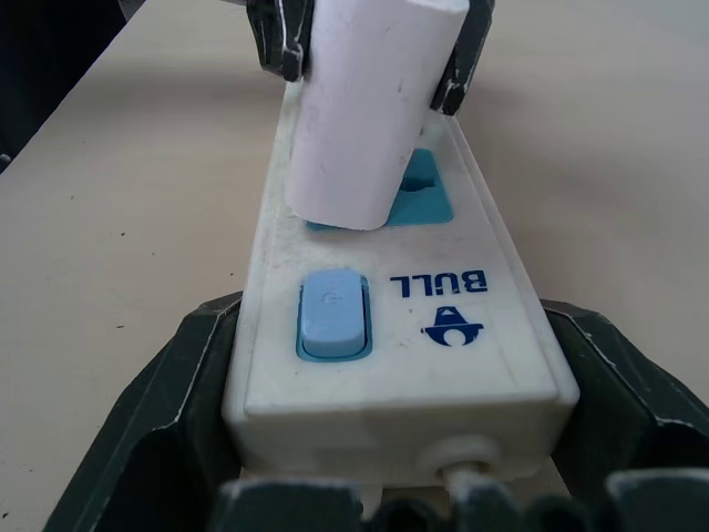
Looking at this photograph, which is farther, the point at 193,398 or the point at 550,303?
the point at 550,303

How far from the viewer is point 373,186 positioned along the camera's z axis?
0.292 feet

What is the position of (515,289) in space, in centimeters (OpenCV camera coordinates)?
(3.1, 0.4, 8.0)

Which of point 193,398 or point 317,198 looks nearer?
point 193,398

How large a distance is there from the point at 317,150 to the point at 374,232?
0.021 m

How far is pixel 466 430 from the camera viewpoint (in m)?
0.069

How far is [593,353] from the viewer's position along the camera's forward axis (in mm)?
68

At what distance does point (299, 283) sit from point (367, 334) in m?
0.018

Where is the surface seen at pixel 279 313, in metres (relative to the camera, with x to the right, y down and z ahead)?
(-0.012, 0.009, 0.079)

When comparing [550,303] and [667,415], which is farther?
[550,303]

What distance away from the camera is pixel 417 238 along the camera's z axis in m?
0.092

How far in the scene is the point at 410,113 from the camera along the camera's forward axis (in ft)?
0.271

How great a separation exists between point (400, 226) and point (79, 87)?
256 millimetres

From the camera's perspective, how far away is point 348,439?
69 millimetres

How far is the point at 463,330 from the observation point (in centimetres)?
7.4

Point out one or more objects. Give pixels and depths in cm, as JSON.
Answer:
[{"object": "power strip", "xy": [399, 333], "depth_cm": 7.5}]

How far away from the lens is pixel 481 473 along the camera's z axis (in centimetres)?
7.5

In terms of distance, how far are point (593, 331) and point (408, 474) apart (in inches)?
1.58
